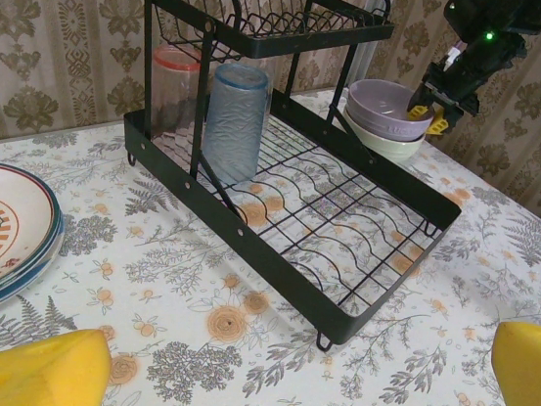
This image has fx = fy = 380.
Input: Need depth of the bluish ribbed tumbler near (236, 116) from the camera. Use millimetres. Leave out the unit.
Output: 475
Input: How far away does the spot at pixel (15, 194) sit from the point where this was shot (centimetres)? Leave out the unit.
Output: 43.6
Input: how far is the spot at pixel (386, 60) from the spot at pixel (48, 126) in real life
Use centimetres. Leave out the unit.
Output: 72.3
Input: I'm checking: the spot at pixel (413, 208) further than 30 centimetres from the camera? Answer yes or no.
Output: yes
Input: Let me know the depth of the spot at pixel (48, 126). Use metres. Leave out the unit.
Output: 0.604
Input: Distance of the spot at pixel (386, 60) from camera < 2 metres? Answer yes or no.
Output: yes
